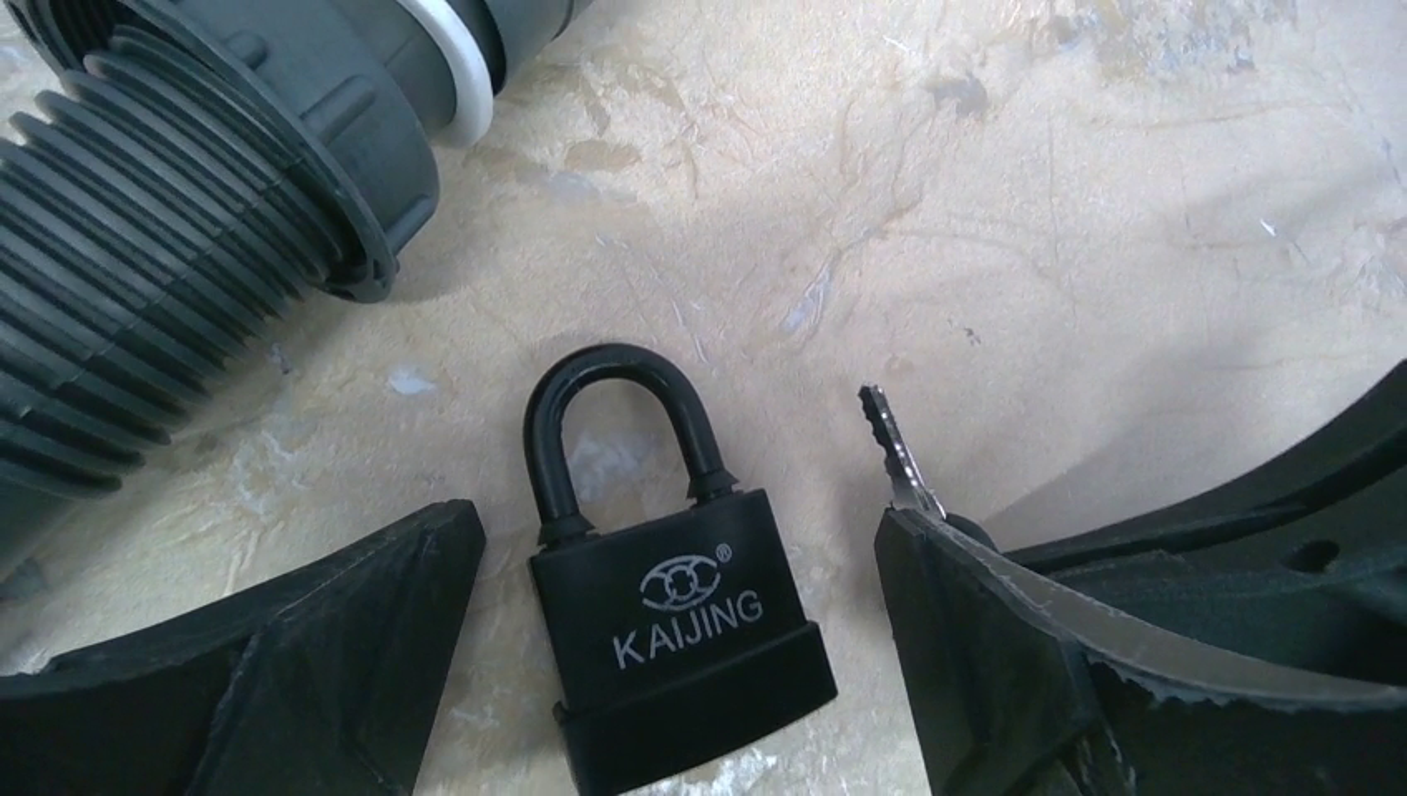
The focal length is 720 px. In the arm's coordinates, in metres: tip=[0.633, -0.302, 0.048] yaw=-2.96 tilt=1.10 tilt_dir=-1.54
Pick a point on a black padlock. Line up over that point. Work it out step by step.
Black padlock: pixel (686, 639)
Going straight down, the gripper lands at: (677, 519)
Error right in the image: about 0.002 m
Error up in the image: about -0.023 m
Image right, in the arm's axes = (cos(yaw), sin(yaw)) = (cos(-2.96), sin(-2.96)) = (-0.984, -0.181)
Image up, in the arm's axes = (-sin(yaw), cos(yaw)) = (0.181, -0.984)
Move = error right * image right + error up * image up = 0.002 * (-0.984, -0.181) + (-0.023) * (0.181, -0.984) = (-0.006, 0.022) m
New position = tip + move = (0.633, -0.302) + (-0.006, 0.022) = (0.627, -0.280) m
Distance to move = sqrt((-0.006)^2 + 0.022^2) = 0.023 m
Lined up already (within 0.02 m)? 0.023 >= 0.02, so no
